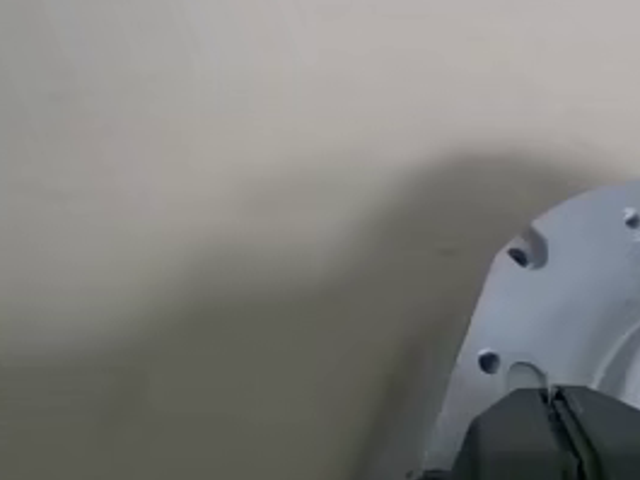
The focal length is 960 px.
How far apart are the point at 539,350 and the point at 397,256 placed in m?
0.04

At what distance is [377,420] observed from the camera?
0.426 feet

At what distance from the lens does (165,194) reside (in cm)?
12.7

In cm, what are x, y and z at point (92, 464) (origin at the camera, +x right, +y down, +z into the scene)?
(-2.5, 2.6, 11.0)

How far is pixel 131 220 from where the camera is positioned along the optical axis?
124 mm

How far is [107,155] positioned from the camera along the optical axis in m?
0.12

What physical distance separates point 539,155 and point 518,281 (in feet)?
0.17

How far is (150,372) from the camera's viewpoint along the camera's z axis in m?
0.12

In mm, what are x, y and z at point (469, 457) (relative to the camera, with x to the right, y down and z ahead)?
(12, 18, 76)

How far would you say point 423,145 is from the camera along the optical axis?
151 millimetres

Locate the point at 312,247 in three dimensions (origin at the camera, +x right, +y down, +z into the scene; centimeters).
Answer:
(-0.1, 0.1, 13.5)

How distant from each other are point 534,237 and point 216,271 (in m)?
0.04

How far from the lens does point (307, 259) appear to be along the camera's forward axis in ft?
0.44

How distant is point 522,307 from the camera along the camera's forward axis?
11.3cm

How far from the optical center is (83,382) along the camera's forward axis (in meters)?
0.11
